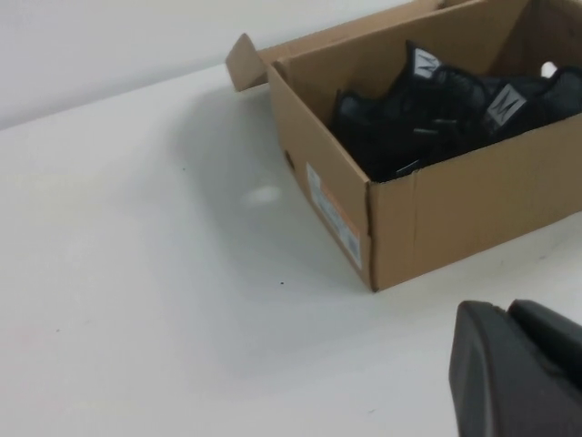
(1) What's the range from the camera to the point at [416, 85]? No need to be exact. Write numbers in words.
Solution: Fifty-one centimetres.
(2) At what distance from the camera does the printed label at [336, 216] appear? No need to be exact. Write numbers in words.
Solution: Forty-nine centimetres.
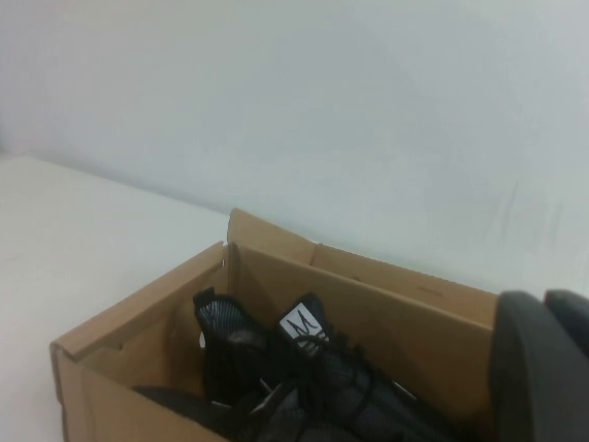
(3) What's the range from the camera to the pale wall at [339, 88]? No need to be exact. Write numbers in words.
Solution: Seventy-eight centimetres.
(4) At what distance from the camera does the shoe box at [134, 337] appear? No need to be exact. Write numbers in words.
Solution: Fifty-one centimetres.
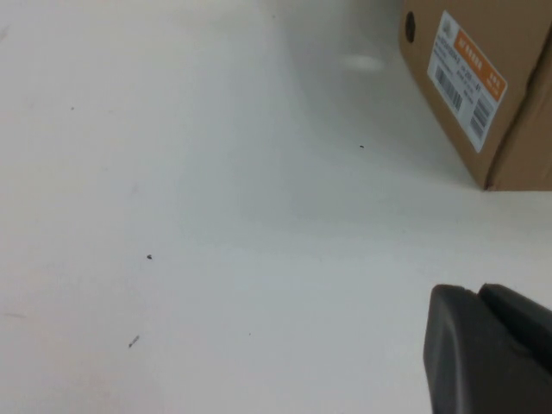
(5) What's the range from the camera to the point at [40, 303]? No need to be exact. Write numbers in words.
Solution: Twenty-five centimetres.
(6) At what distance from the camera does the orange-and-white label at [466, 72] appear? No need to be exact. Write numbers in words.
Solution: Thirty-five centimetres.
